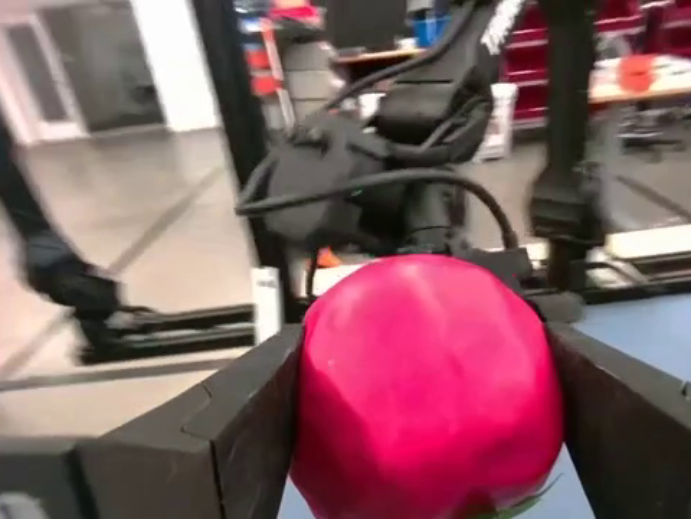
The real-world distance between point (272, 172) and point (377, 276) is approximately 0.20 m.
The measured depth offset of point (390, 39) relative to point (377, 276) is 3.39 m.
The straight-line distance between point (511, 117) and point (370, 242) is 3.82 m.
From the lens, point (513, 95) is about 3.62 m away.
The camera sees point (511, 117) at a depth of 3.69 m.
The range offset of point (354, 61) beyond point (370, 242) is 3.19 m.
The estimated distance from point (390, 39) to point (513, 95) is 1.05 m.
